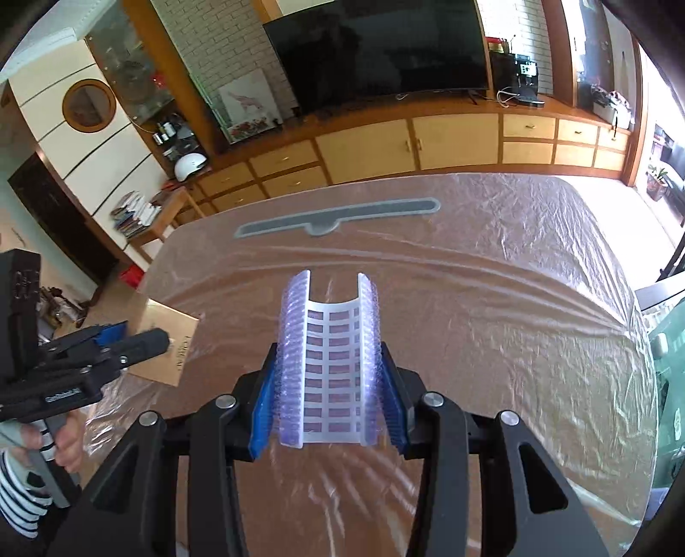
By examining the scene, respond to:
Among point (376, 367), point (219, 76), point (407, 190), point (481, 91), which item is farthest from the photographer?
point (219, 76)

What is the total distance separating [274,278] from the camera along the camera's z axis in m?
0.274

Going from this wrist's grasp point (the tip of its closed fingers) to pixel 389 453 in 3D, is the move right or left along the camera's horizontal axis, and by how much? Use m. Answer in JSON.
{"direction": "right", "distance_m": 0.038}

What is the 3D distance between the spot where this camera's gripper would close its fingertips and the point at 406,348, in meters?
0.080

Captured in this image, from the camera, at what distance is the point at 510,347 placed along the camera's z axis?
0.157m

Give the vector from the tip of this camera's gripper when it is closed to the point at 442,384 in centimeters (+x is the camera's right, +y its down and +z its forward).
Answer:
(7.7, 3.0, 3.3)

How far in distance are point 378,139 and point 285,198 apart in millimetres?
1233

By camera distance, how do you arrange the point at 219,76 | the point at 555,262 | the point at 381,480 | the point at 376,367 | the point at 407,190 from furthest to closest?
the point at 219,76 → the point at 407,190 → the point at 555,262 → the point at 381,480 → the point at 376,367

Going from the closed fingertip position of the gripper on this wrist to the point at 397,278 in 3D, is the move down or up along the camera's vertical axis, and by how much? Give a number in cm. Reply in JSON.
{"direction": "up", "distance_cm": 4.5}

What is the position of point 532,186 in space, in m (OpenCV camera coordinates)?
(0.253, -0.127, 0.237)

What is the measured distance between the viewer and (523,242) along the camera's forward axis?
202mm

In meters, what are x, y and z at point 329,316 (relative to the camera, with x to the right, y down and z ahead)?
(0.000, 0.010, 0.097)

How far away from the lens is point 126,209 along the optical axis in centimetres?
126.7

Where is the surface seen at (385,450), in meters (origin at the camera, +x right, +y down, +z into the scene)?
(0.037, 0.107, 0.148)

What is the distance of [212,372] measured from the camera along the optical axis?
0.742 feet

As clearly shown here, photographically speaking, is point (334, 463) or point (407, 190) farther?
point (407, 190)

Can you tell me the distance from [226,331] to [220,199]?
5.822 ft

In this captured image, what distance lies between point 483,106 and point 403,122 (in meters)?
0.509

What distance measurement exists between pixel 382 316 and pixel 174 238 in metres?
0.416

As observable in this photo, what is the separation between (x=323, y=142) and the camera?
1.363 meters

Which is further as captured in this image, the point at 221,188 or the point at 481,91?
the point at 221,188

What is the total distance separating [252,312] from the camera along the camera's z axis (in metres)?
0.255

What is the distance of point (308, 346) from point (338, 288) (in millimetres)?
151

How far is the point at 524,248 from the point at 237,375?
291 mm

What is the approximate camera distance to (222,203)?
1.765 m

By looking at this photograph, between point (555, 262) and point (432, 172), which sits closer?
point (555, 262)

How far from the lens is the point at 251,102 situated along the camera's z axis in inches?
60.03
